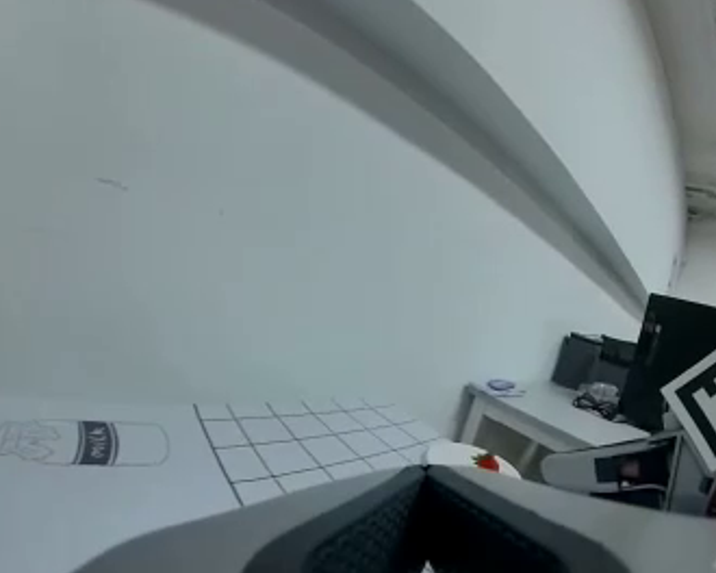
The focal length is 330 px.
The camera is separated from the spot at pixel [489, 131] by eighty-one centimetres.
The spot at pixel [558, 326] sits one hundred thirty centimetres from the camera.
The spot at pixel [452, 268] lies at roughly eighty-five centimetres from the camera.
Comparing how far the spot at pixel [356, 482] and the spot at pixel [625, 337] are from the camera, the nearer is the spot at pixel [356, 482].
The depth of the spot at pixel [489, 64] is fifty-eight centimetres.
